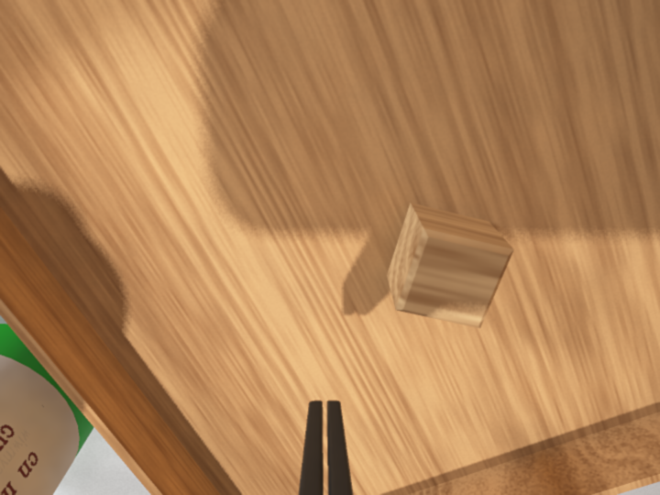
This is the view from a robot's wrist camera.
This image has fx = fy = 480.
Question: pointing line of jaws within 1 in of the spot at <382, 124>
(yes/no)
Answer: No.

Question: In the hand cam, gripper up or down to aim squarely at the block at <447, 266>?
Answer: Up.

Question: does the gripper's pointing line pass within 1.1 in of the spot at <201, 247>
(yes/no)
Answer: No.

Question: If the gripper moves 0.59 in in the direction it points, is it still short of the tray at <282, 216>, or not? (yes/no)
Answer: Yes.

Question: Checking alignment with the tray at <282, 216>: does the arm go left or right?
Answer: Left.

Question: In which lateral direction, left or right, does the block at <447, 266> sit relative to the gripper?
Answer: Right.

